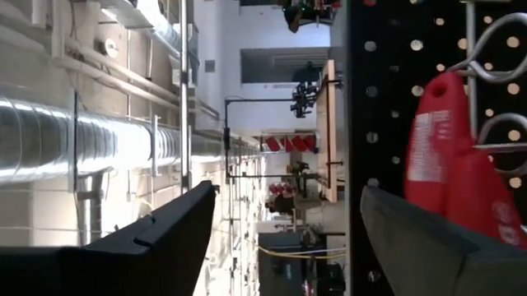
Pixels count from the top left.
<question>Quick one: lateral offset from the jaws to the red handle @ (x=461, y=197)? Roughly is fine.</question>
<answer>7 centimetres to the right</answer>
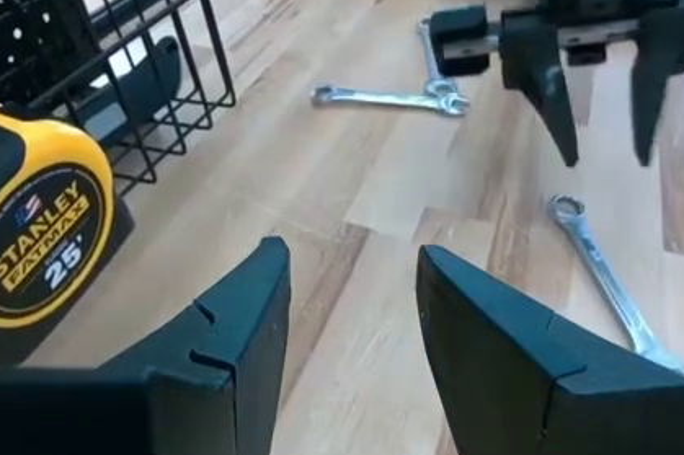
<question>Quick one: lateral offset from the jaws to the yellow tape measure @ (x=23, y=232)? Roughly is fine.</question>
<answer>10 centimetres to the left</answer>
